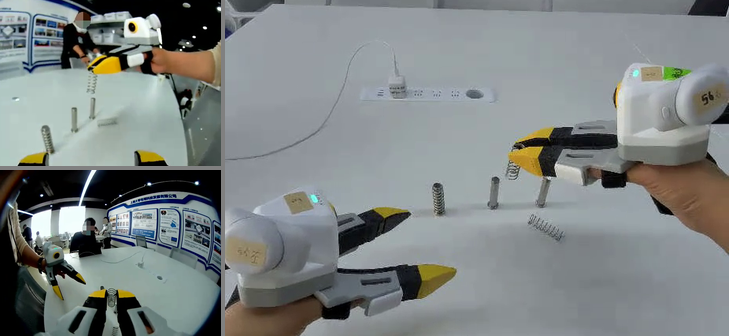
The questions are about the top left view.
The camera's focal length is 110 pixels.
Question: depth of the pins located at (74, 120)
Answer: 222 mm.

Question: So how far away from us is the spot at pixel (128, 41) in this picture?
Answer: 266 mm.

Question: Distance from camera to the spot at pixel (69, 7) minus distance to the spot at pixel (12, 44): what is it?
Answer: 978 mm.

Question: Which of these is closer to the viewer: the spot at pixel (32, 140) or the spot at pixel (85, 130)?
Answer: The spot at pixel (32, 140).

Question: Say which is more distant from the camera: the spot at pixel (2, 29) or the spot at pixel (113, 26).
Answer: The spot at pixel (113, 26).

